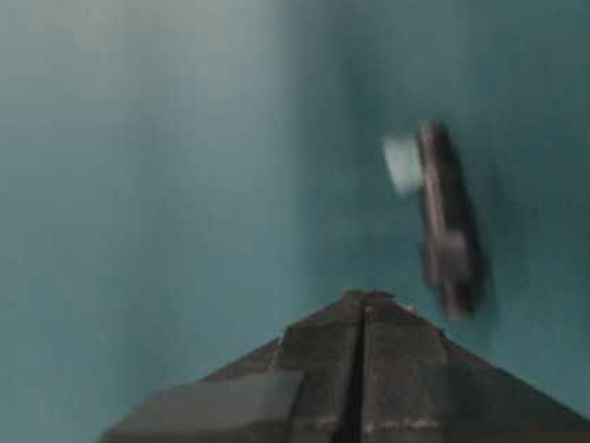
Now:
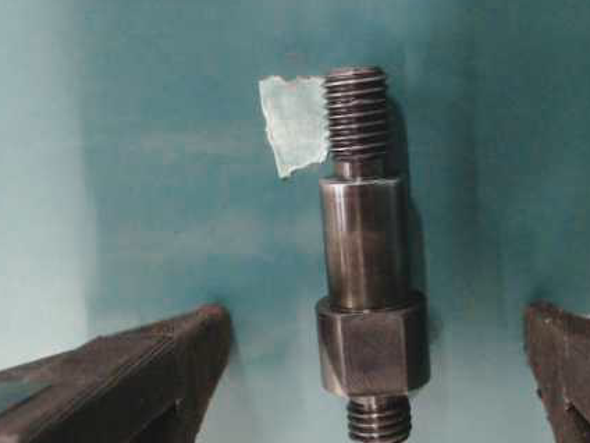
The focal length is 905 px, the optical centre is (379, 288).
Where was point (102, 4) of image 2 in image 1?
[277, 83]
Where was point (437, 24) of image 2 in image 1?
[440, 73]
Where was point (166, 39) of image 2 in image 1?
[308, 95]
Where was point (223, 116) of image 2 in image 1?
[337, 128]
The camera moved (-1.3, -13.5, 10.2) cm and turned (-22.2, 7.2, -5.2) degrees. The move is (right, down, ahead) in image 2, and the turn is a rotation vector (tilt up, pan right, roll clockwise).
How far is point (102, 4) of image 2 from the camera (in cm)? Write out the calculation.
In image 1: (277, 83)
Lens distortion: small
Corrected for the turn = (277, 83) rotated by (22.2, -7.2, 5.2) degrees = (168, -373)
Shift in y = -373 − 4 = -377 px
Pixels from centre = -373 − 288 = -661 px
Depth = (focal length × move down − pixels from centre × move ahead) / shift = (905 × (-13.5) − (-661) × 10.2) / (-377) = (-12217.5 − (-6742.2)) / (-377) = -5475.3 / (-377) = 14.5 cm
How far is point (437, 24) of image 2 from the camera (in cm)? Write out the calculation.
In image 1: (440, 73)
Lens distortion: small
Corrected for the turn = (440, 73) rotated by (22.2, -7.2, 5.2) degrees = (367, -355)
Shift in y = -355 − 24 = -379 px
Pixels from centre = -355 − 288 = -643 px
Depth = (focal length × move down − pixels from centre × move ahead) / shift = (905 × (-13.5) − (-643) × 10.2) / (-379) = (-12217.5 − (-6558.6)) / (-379) = -5658.9 / (-379) = 14.9 cm
